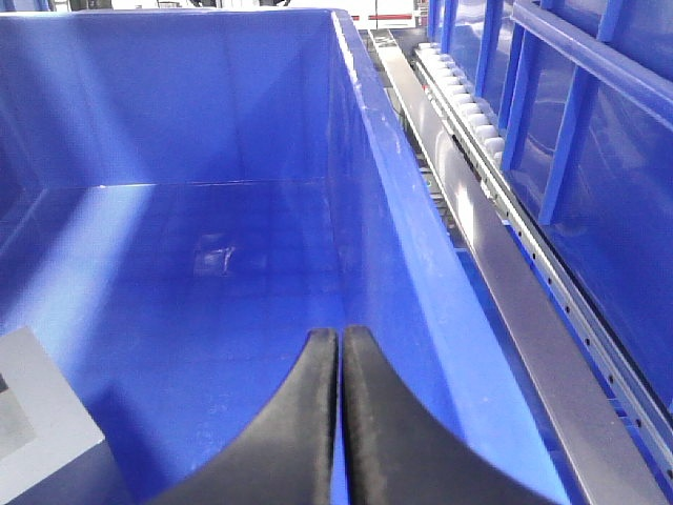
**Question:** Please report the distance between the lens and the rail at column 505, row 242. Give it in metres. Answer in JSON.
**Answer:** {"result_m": 0.428}

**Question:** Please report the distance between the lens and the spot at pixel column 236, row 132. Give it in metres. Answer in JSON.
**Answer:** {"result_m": 0.519}

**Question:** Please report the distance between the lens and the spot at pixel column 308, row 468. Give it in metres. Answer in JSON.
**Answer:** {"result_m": 0.066}

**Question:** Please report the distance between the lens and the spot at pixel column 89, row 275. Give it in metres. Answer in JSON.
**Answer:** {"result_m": 0.429}

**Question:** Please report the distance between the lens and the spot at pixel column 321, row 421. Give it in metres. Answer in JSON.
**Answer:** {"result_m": 0.079}

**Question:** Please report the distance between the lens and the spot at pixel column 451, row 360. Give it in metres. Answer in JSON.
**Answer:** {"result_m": 0.140}

